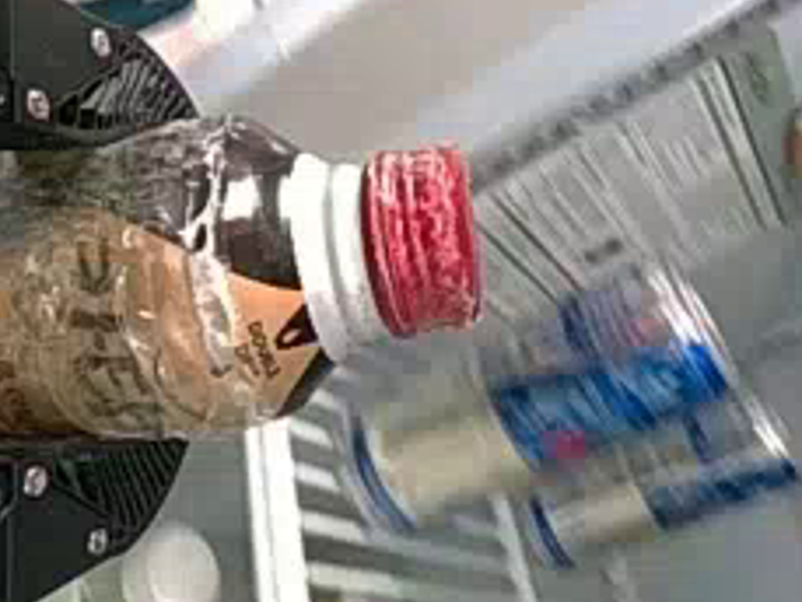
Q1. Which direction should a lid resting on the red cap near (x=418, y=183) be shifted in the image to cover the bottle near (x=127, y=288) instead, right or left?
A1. left

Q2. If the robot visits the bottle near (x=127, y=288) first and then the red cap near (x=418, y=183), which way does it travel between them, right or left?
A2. right

